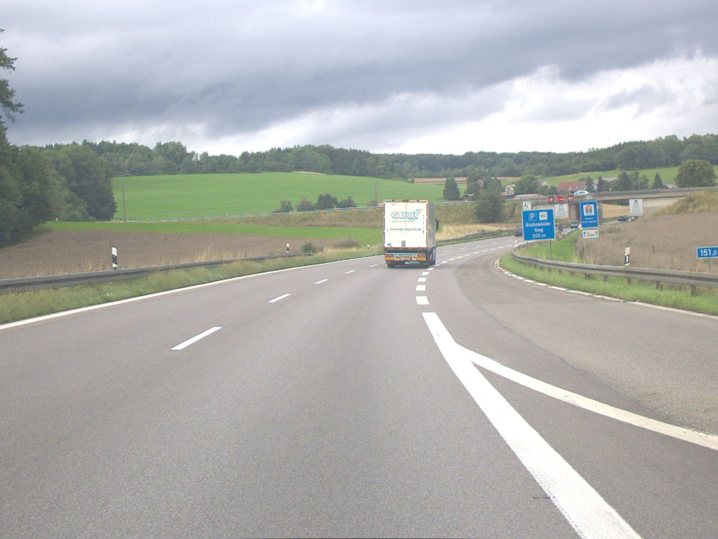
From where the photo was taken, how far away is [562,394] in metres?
15.7

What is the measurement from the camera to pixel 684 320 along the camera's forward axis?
29625mm

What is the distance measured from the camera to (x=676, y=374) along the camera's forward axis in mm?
18043

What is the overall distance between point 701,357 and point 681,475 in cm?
1062

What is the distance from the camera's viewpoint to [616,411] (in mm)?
14077

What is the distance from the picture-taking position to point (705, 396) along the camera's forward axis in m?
15.3

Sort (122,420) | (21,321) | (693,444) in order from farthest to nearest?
(21,321)
(122,420)
(693,444)

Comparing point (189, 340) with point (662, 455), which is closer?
point (662, 455)

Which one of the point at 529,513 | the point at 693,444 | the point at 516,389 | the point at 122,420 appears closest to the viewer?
the point at 529,513

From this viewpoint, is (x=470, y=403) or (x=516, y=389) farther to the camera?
(x=516, y=389)

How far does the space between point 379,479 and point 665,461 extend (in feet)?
7.38

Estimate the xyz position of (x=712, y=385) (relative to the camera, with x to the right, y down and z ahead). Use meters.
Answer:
(3.83, 1.25, 16.66)

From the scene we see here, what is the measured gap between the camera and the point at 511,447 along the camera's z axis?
1172 cm

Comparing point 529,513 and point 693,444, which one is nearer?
point 529,513

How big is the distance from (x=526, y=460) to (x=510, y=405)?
3735mm

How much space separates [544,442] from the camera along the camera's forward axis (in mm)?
11969

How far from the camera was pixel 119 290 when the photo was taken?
40.0 metres

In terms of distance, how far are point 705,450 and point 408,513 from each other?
3.42 m

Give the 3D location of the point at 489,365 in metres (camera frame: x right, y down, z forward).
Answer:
(1.62, 1.19, 19.17)

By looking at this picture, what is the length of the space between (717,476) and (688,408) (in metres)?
4.42

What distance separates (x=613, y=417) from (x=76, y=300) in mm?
22490

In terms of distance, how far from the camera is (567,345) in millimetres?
23233

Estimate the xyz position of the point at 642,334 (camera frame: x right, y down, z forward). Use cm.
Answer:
(466, 107, 2532)
